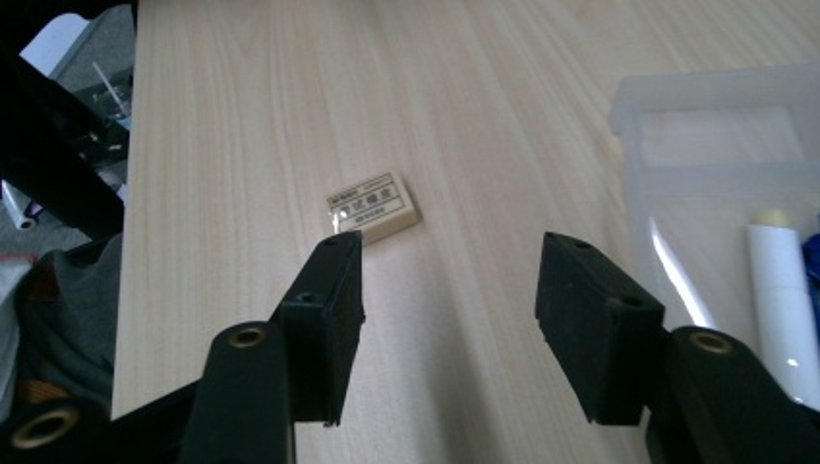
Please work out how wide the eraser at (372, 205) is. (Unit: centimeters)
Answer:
Best guess: 3.2 centimeters.
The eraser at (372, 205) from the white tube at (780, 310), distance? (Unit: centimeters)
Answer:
Close to 13.9 centimeters.
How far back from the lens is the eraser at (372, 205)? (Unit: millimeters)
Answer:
The depth is 166 millimeters.
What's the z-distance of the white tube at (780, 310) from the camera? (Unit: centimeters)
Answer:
Roughly 12.9 centimeters.
